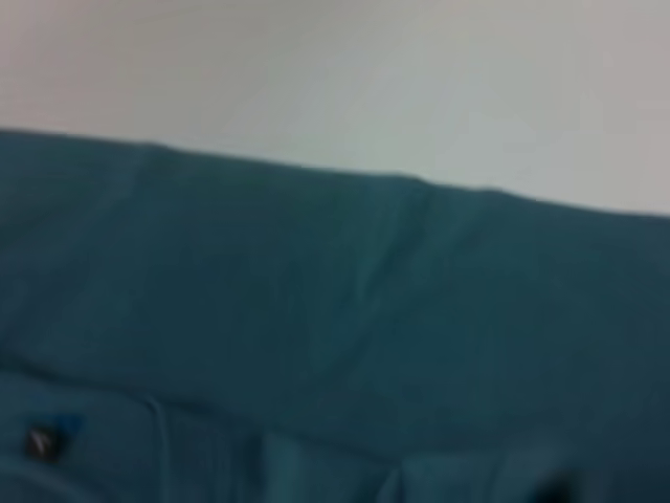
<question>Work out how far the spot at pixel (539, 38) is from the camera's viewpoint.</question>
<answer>Somewhere near 0.519 metres.</answer>
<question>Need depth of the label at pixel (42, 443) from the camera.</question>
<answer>I'd say 0.297 metres.</answer>
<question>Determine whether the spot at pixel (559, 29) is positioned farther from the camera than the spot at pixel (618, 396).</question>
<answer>yes</answer>
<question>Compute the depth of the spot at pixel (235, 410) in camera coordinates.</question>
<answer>Its depth is about 0.302 metres.</answer>
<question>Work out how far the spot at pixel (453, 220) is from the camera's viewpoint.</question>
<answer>That's 0.379 metres.</answer>
